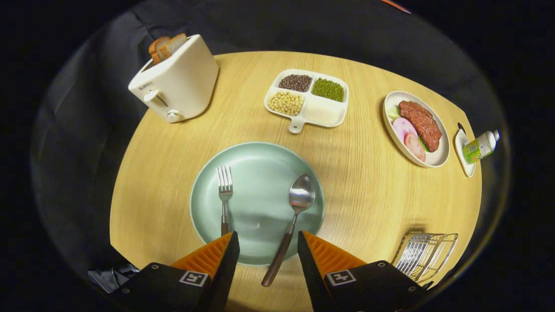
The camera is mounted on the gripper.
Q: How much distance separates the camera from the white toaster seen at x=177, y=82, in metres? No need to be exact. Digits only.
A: 0.23
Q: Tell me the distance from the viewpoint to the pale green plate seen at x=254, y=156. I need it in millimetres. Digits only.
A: 277
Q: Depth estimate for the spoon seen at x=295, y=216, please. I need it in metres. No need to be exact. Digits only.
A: 0.23
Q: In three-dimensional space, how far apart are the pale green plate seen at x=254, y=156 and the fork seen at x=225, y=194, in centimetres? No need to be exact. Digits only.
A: 9
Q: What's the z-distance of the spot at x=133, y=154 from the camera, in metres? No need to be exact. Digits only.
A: 0.33
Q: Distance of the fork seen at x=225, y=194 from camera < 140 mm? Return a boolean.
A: false
